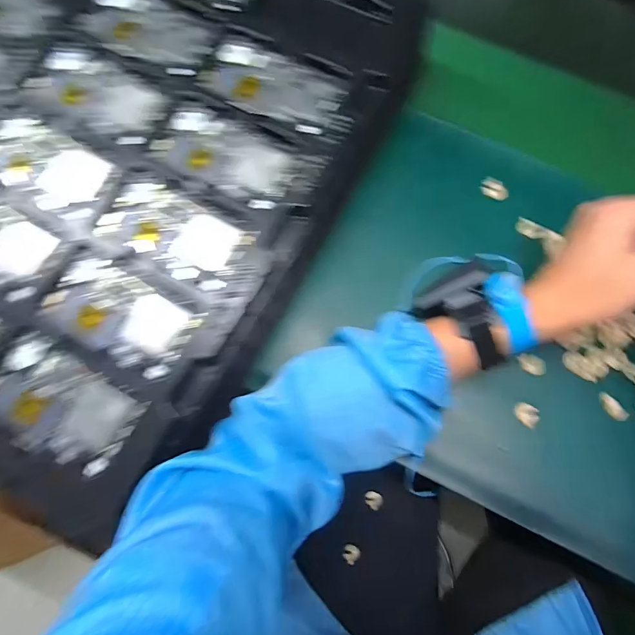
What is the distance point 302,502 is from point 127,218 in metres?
0.286

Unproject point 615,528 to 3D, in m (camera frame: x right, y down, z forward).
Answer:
(0.272, 0.193, 0.325)

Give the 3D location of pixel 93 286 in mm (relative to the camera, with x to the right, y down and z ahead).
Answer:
(-189, -24, 361)

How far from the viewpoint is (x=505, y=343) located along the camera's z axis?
0.981 feet

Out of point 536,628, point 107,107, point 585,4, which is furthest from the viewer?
point 585,4

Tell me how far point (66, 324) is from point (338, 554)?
39.8 cm

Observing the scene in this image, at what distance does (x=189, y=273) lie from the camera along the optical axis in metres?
0.351

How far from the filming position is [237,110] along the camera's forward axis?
385 millimetres

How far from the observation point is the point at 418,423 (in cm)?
32.1

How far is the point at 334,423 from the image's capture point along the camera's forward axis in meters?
0.305

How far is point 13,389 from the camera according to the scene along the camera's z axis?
0.344 m

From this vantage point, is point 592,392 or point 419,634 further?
point 419,634

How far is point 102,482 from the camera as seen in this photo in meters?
0.313

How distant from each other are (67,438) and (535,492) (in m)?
0.408

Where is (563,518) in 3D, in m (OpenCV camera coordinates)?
(0.226, 0.186, 0.334)

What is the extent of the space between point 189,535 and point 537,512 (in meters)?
0.305

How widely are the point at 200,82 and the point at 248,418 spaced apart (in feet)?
1.044

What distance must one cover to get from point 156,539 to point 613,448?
390 mm

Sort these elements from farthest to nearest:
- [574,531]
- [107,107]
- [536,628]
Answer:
[536,628] > [107,107] > [574,531]

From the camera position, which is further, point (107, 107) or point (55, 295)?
point (107, 107)

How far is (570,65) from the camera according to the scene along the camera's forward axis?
62.8 cm

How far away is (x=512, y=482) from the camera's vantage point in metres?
0.354

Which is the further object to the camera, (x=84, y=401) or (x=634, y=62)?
(x=634, y=62)
